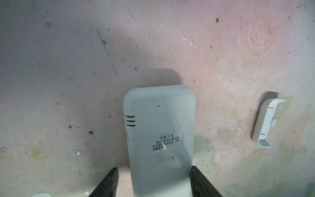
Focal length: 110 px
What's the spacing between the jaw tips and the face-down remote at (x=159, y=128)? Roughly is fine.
I estimate 4 cm.
